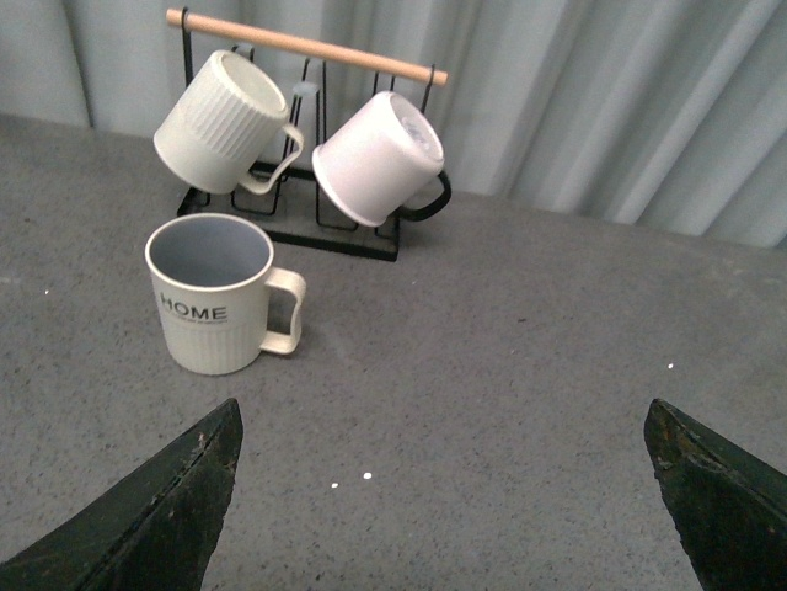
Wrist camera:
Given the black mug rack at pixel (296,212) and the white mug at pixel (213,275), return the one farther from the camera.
black mug rack
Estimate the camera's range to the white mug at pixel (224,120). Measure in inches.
15.5
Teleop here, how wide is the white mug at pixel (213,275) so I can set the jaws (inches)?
3.7
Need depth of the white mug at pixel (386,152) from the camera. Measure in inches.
15.9
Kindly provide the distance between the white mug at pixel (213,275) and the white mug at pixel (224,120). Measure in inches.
5.0
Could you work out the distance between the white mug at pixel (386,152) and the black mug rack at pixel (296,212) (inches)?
6.8
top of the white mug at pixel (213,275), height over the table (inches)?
3.7
